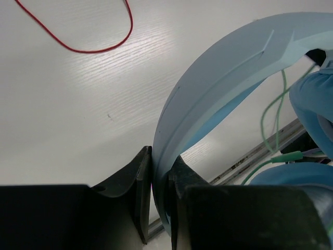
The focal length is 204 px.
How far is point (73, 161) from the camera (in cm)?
31.1
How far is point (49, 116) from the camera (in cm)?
29.9
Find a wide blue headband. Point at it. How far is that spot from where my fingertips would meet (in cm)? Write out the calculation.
Where the fingertips would meet: pixel (160, 150), depth ~ 14.9 cm
Wide blue headband: pixel (223, 67), depth ~ 9.0 cm
Ahead = object depth - fingertip depth = 9.0 - 14.9 = -5.9 cm
Right of the fingertips ~ 3.1 cm
Down from the fingertips ~ -4.3 cm
Distance = sqrt(ahead**2 + right**2 + down**2) = sqrt((-5.9)**2 + 3.1**2 + (-4.3)**2) = 7.9 cm
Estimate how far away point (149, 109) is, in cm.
35.3
